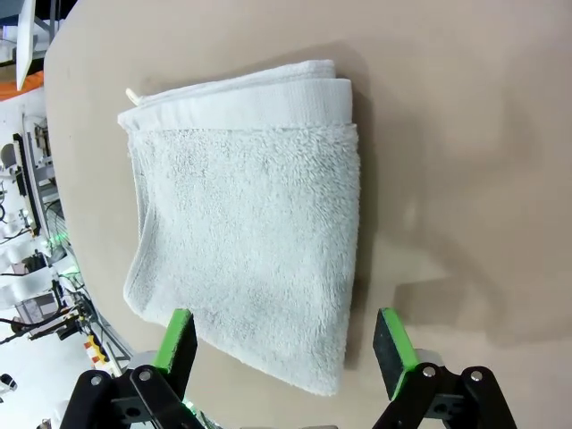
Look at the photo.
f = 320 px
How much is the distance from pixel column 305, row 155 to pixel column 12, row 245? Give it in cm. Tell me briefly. Just about 311.4 centimeters.
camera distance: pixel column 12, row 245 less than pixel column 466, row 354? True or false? false
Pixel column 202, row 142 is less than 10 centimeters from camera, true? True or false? false
